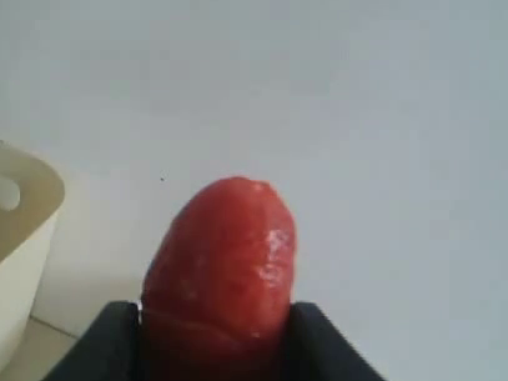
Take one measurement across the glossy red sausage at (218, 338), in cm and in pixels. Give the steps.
True size ≈ 2.4 cm
Edges: (143, 337), (280, 340)
Size in the image = √((280 - 143)² + (340 - 337)²) = 137 px
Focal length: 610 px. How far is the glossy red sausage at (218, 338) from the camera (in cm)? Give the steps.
Depth = focal length × true size / size in the image = 610 × 2.4 / 137 = 10.7 cm
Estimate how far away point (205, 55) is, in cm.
37.6
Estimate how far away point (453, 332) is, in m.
0.40
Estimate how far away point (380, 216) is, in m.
0.38
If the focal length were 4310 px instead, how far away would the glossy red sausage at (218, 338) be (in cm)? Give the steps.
Depth = focal length × true size / size in the image = 4310 × 2.4 / 137 = 75.5 cm
